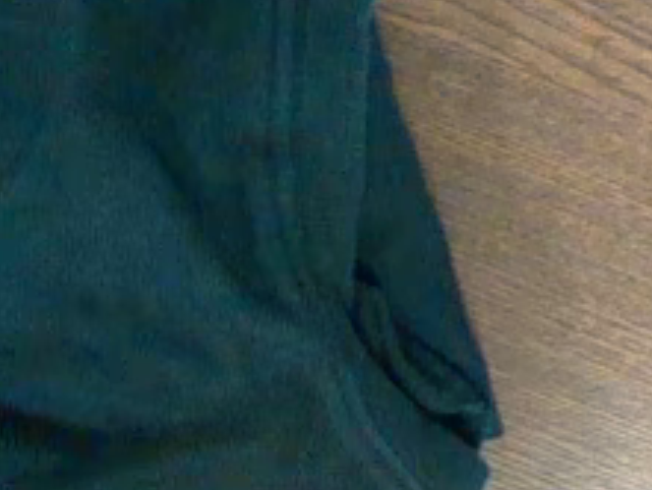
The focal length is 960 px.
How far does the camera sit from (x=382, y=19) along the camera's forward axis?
27.5cm

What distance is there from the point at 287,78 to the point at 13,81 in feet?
0.24

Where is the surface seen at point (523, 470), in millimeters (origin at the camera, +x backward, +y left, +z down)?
(-267, -57, 65)

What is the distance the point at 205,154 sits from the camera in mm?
260

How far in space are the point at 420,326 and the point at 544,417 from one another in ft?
0.15

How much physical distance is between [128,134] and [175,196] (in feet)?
0.07

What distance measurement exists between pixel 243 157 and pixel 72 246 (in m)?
0.05

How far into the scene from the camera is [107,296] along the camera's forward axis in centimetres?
27.2

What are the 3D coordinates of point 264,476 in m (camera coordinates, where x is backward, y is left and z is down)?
(-0.260, 0.016, 0.062)

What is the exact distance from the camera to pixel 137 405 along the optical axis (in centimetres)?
26.4

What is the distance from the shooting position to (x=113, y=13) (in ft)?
0.88

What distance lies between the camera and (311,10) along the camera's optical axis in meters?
0.26

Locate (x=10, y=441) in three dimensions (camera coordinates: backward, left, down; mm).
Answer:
(-265, 80, 52)

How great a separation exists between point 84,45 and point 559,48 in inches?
4.91

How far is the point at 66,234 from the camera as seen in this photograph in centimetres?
27.5

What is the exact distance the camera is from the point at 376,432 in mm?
258

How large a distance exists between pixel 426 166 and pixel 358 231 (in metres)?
0.03

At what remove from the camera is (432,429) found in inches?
10.35
